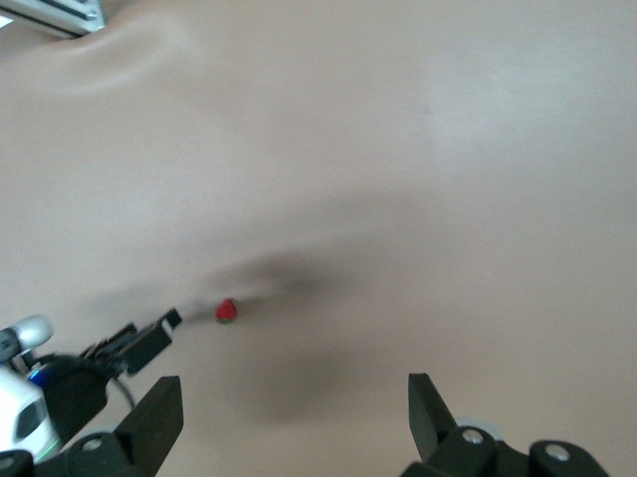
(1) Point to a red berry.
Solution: [226, 311]
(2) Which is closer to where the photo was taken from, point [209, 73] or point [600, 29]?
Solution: point [600, 29]
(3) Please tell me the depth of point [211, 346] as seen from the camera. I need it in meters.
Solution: 0.633 metres
